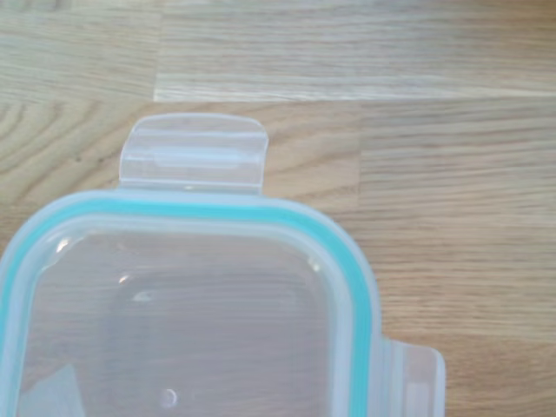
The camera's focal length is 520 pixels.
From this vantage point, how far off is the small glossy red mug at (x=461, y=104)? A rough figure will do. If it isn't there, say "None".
None
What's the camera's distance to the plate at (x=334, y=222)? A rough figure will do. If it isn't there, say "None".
None
